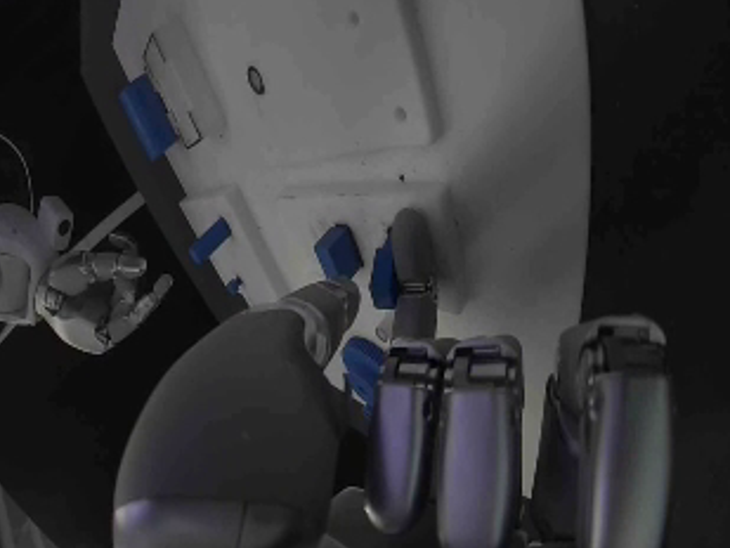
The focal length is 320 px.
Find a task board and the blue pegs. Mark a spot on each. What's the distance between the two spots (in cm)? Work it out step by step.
Task board: at (379, 3), depth: about 8.2 cm
Blue pegs: at (346, 251), depth: about 16.3 cm
Offset in the image plane: about 5.4 cm
Depth offset = 16.3 - 8.2 = 8.1 cm
Distance = sqrt(offset in the image plane^2 + depth offset^2) = sqrt(5.4^2 + 8.1^2) = 9.7 cm
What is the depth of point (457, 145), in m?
0.106
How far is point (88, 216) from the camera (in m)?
1.129
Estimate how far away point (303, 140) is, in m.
0.144
